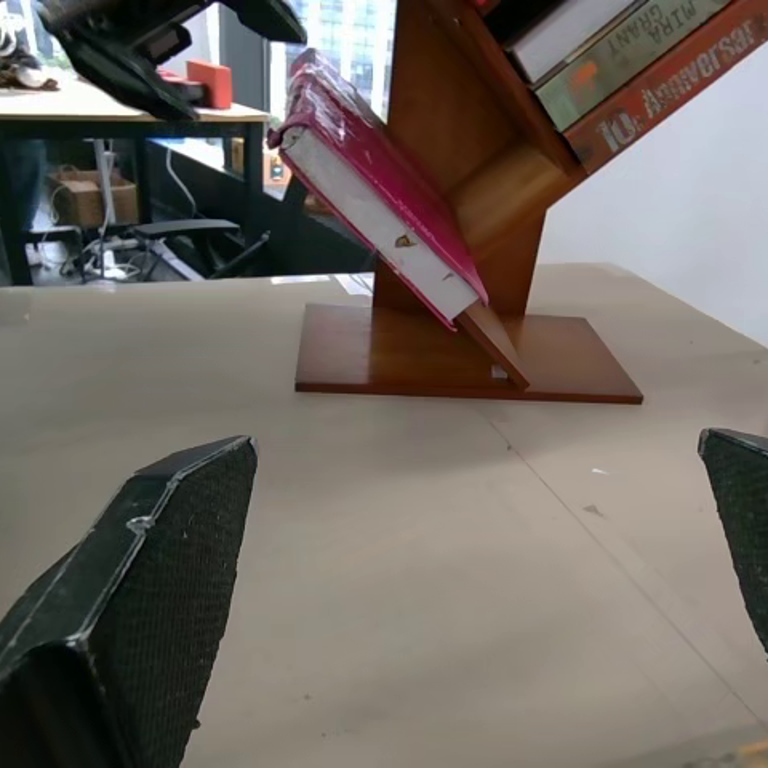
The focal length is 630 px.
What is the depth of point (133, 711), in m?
0.06
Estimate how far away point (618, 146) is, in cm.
41.5
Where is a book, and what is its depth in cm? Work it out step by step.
Location: (741, 28)
Opposite edges: (674, 49), (704, 88)
Size in pixels = √((704 − 674)² + (88 − 49)²) = 49 px
Real size ≈ 3.2 cm
Distance from the camera = focal length × real size / size in pixels = 630 × 3.2 / 49 = 41.1 cm
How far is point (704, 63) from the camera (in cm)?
39.5
